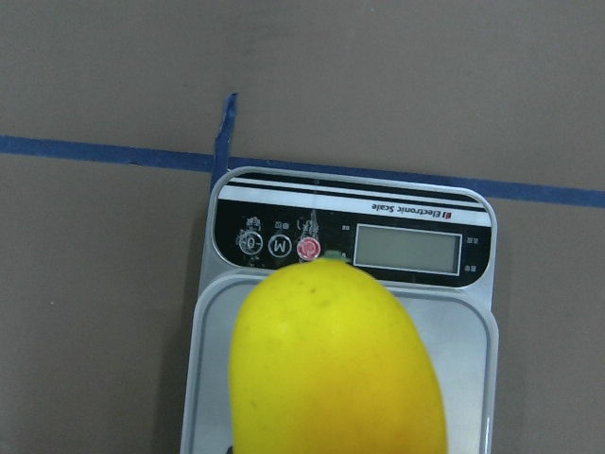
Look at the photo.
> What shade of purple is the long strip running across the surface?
It's blue, not purple.
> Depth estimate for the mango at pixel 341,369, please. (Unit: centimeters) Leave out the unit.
11.9
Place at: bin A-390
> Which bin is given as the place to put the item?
A-390
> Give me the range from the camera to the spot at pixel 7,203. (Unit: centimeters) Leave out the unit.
23.7
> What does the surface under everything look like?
It is a plain, flat, brownish-grey surface.
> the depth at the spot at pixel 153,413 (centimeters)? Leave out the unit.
23.6
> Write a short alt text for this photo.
A yellow, mango-like fruit in front of an electronic scale, seen from above.
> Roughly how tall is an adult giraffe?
About 4.5 to 5.5 metres
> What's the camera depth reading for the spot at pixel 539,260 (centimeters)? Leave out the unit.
24.4
